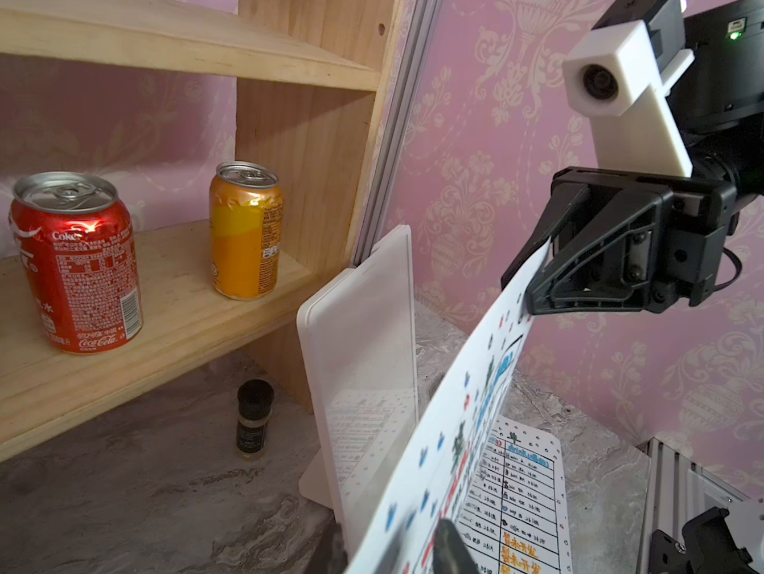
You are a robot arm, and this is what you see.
[request] Work out how much the end effector should move sideways and vertically to point at the orange can at 245,192.
[reply] That's 125 mm to the left and 31 mm up.
[request] What is the fingertip distance to the red cola can at 70,223?
[reply] Roughly 267 mm.
[request] Do we move right or left to line up with the small black-lidded jar?
[reply] Left!
[request] What forward distance along the tool axis separates the fingertips from the small black-lidded jar?
[reply] 308 mm along the approach axis.
